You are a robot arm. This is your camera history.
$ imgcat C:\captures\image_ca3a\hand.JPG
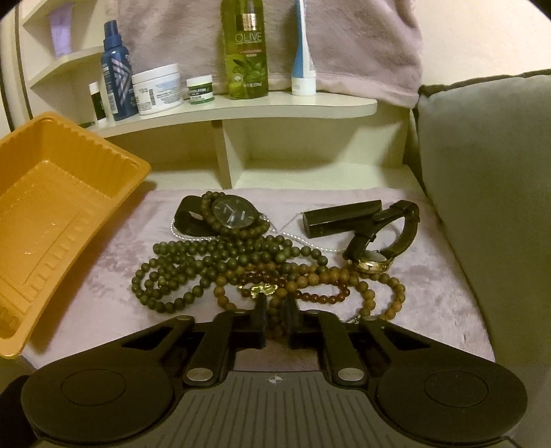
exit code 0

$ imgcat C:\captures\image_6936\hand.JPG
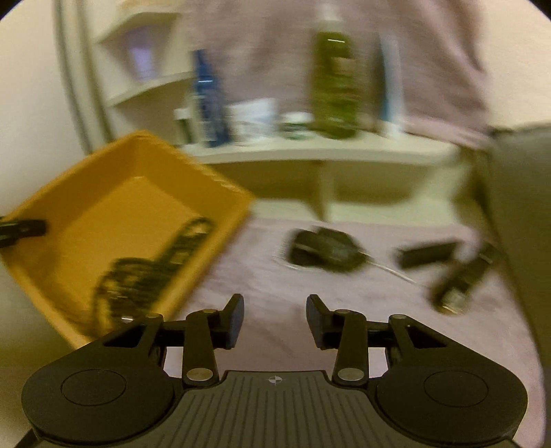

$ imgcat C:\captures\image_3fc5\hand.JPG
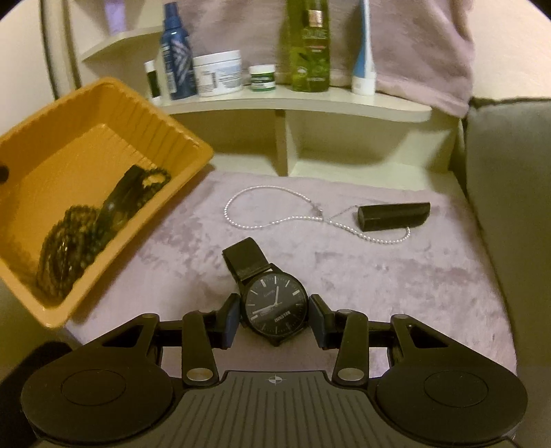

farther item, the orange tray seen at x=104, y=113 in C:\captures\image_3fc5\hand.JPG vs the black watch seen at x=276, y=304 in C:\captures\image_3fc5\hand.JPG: the orange tray
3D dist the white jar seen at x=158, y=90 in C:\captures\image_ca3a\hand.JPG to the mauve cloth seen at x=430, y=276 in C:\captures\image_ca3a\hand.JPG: 33.8 centimetres
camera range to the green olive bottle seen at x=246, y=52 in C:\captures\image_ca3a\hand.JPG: 21.8 centimetres
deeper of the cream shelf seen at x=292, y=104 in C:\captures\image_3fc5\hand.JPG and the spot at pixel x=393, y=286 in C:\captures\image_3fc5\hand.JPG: the cream shelf seen at x=292, y=104 in C:\captures\image_3fc5\hand.JPG
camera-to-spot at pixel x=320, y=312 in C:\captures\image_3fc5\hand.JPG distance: 10.5 centimetres
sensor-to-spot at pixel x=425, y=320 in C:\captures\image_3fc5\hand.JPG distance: 15.2 centimetres
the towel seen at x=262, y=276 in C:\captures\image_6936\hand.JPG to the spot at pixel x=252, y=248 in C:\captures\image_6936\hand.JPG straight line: 4.9 centimetres
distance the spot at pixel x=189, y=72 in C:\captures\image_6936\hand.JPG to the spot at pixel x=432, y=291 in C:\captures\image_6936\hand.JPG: 44.9 centimetres
